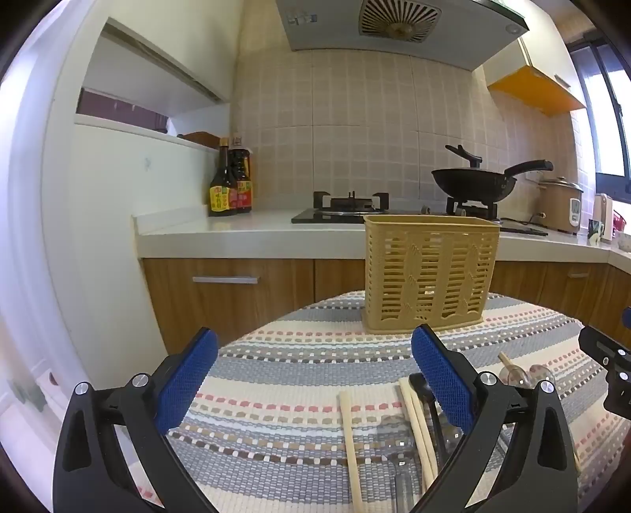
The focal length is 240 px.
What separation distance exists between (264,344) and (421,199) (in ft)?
2.997

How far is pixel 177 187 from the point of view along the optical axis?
592 mm

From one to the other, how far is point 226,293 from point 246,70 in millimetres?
1010

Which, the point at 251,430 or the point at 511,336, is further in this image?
the point at 511,336

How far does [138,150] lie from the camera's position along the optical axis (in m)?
0.405

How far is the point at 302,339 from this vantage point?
11.85 inches

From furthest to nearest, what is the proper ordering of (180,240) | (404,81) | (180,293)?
(404,81) > (180,293) > (180,240)

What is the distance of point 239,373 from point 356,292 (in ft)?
0.819

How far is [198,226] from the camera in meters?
0.517

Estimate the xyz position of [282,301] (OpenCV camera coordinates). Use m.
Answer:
(-0.064, 0.078, 0.465)

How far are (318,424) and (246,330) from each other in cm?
34.7

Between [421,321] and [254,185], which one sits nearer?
[421,321]

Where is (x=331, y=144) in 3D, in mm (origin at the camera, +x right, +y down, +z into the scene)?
(65, -477, 909)

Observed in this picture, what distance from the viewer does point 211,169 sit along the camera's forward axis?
0.779 meters

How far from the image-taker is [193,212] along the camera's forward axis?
2.206 feet

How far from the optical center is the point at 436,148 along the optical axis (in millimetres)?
877

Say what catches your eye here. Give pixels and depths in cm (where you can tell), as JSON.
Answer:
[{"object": "tan slotted utensil basket", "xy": [429, 272], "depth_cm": 27.1}, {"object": "kitchen counter", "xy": [251, 232], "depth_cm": 41.3}, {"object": "gas stove", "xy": [340, 207], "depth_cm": 67.6}, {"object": "black wok", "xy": [472, 182], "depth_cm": 57.7}, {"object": "clear spoon", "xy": [394, 438]}, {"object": "striped woven cloth", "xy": [295, 354], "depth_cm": 27.0}]

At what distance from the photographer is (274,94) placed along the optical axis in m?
0.854
